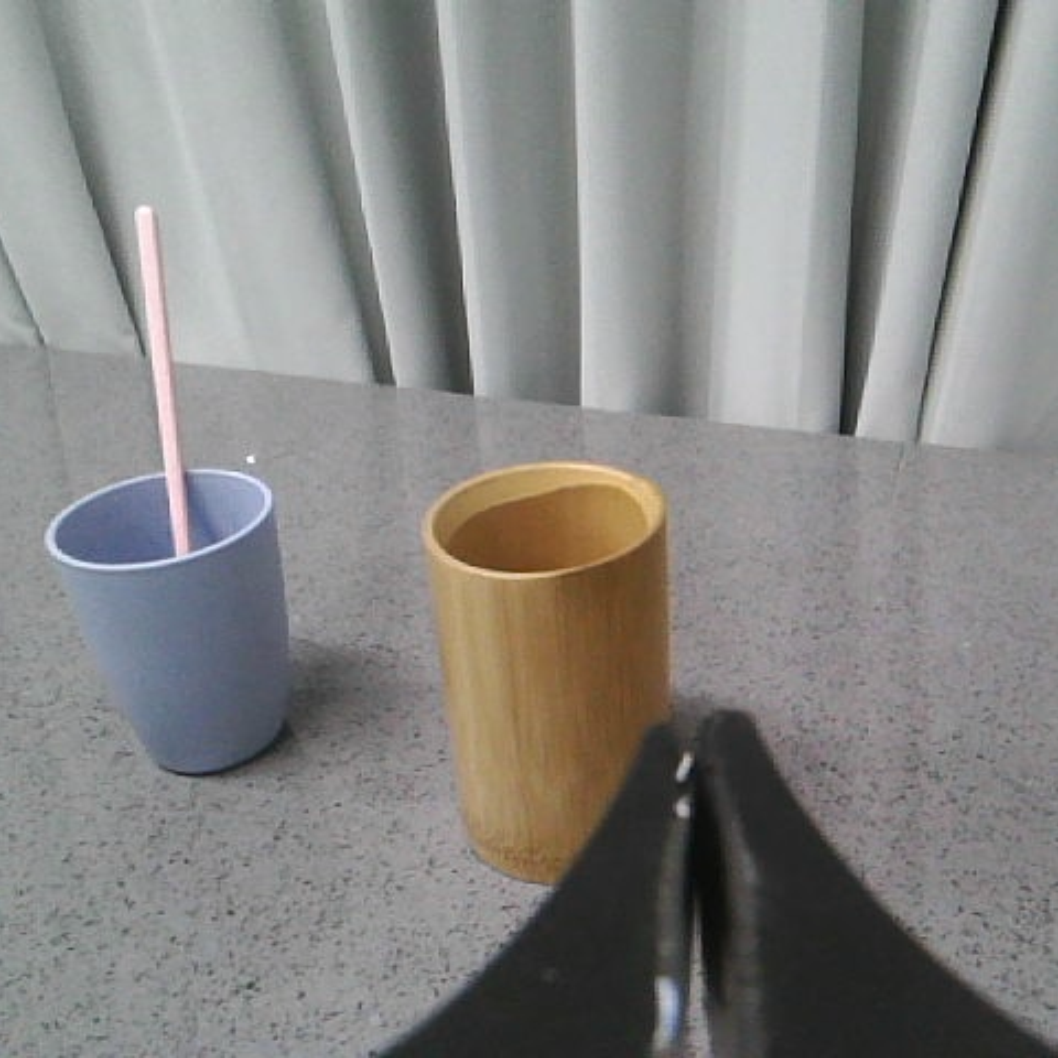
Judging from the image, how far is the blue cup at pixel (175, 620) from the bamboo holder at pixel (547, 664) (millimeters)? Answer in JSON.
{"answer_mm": 149}

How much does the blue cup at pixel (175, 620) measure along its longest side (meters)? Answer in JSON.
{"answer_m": 0.119}

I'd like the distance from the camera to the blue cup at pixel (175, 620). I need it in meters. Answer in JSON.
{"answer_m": 0.391}

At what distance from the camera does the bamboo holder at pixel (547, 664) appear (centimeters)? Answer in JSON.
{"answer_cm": 33.9}

